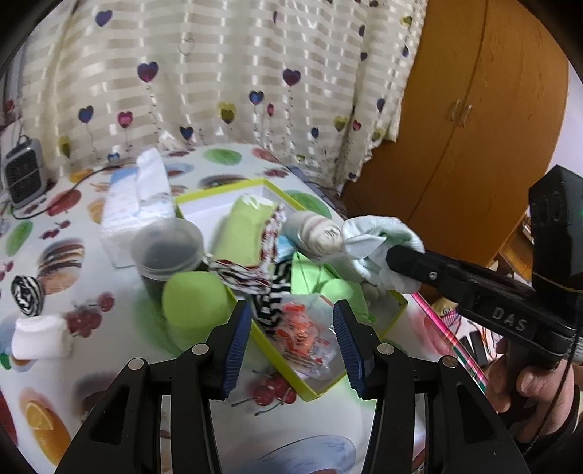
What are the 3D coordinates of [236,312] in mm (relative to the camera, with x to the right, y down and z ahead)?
(-26, 32, 104)

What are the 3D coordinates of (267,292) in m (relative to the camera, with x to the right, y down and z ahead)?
(-0.020, 0.039, 0.191)

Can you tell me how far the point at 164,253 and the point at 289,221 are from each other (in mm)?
149

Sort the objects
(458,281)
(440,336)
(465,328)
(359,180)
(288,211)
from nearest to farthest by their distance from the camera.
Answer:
1. (458,281)
2. (440,336)
3. (288,211)
4. (465,328)
5. (359,180)

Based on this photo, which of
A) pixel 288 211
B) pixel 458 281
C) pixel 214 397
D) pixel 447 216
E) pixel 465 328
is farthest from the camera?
pixel 447 216

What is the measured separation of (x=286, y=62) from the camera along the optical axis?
0.548m

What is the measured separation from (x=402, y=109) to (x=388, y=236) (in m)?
0.937

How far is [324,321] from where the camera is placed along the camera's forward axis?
0.597 ft

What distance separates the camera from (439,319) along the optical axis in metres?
0.258

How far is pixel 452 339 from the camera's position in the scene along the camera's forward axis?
9.23 inches

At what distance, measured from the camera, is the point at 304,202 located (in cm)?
38.7

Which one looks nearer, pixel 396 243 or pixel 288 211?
pixel 396 243

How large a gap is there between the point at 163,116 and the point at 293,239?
1.861ft

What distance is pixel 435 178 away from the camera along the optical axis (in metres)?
0.738

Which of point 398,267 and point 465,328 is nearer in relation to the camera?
point 398,267

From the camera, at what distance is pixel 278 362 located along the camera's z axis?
162 millimetres

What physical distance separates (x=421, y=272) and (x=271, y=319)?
5.04 inches

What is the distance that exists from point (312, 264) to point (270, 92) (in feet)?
2.139

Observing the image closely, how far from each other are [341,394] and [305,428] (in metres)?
0.047

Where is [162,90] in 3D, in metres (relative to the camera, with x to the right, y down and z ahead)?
(-0.353, -0.432, 0.429)

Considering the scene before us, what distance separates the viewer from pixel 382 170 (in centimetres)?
93.5

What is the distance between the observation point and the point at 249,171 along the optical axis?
16.88 inches

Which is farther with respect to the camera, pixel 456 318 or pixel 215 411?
pixel 456 318
